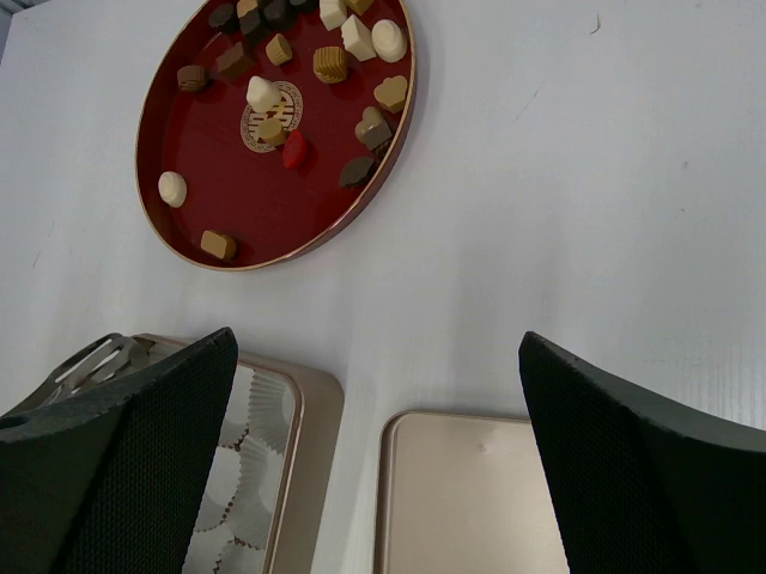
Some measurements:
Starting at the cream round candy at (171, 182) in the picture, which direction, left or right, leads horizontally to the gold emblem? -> right
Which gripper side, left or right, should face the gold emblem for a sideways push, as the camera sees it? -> left
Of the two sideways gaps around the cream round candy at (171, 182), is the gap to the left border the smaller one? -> yes
